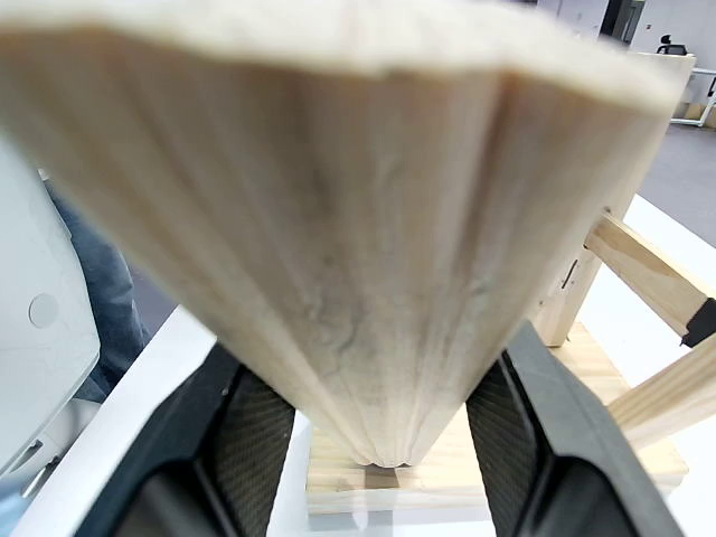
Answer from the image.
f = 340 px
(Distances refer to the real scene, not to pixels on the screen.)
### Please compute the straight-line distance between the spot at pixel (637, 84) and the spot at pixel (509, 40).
Roughly 0.021 m

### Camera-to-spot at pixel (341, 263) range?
Roughly 0.062 m

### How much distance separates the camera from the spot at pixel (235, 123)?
Roughly 0.060 m

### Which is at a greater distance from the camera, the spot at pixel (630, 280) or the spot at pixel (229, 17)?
The spot at pixel (630, 280)

